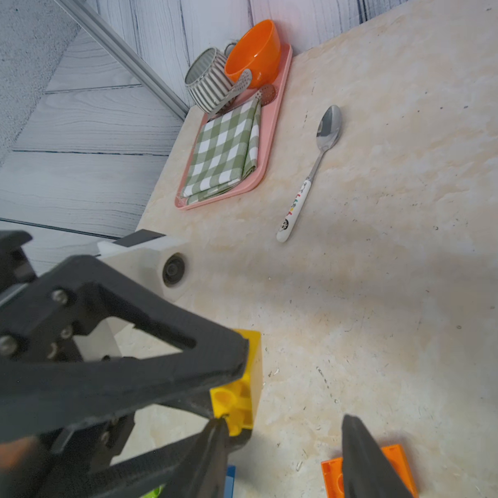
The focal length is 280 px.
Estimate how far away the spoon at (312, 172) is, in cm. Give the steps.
Physical span ≈ 17.1 cm
Edges: (287, 239), (338, 106)
Span in pixels = √((338 − 287)² + (239 − 106)²) = 142 px
Distance = focal length × physical span ÷ span in pixels = 280 × 17.1 ÷ 142 = 33.7 cm
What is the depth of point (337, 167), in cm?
34.0
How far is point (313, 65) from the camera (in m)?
0.45
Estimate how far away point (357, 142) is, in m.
0.34
